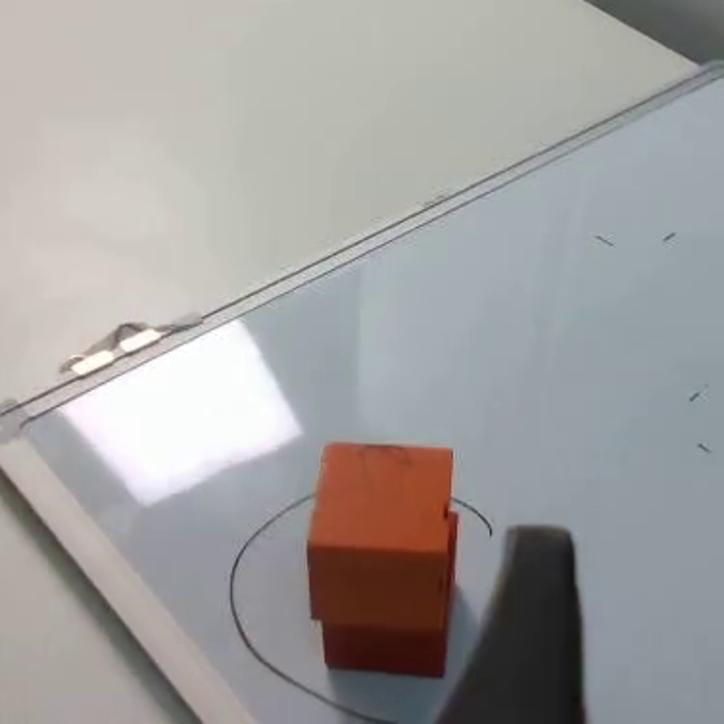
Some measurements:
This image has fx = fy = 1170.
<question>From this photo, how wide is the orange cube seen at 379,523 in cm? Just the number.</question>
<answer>5.2</answer>
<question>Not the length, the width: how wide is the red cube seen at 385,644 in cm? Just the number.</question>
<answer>5.2</answer>
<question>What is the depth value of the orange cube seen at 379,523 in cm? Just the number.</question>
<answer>41.9</answer>
